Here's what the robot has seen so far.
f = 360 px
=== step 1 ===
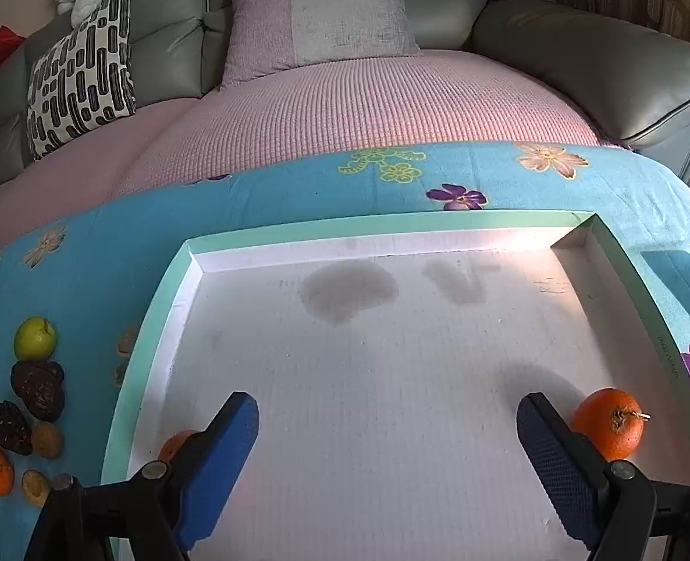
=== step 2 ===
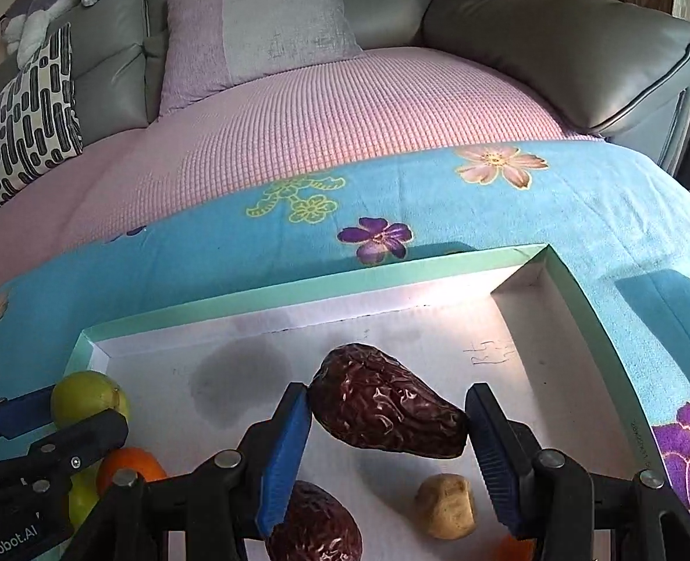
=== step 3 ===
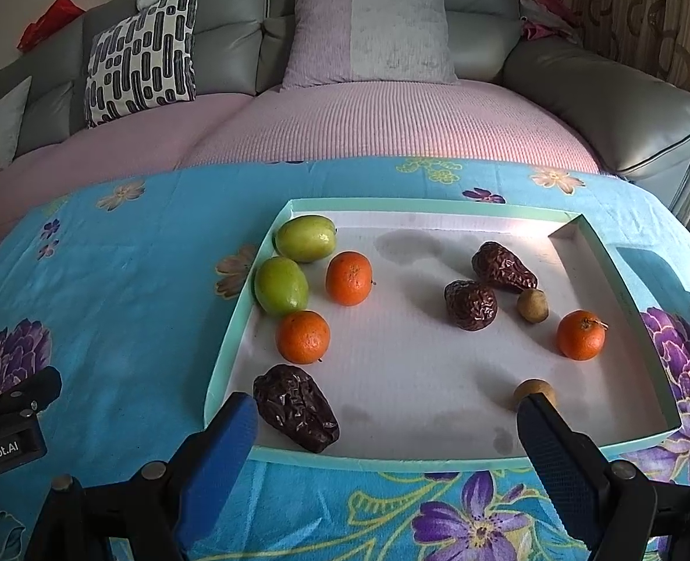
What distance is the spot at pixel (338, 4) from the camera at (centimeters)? 68.8 centimetres.
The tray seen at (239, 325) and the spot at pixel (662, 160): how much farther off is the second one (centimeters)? 16.8 centimetres.
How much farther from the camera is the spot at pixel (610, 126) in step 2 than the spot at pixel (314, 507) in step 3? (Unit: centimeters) 14.5 centimetres.
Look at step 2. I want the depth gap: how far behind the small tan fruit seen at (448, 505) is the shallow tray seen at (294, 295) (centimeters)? 8.1 centimetres.
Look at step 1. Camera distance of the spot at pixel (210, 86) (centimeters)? 81.1 centimetres.
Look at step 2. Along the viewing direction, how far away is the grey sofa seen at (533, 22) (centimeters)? 38.6 centimetres.
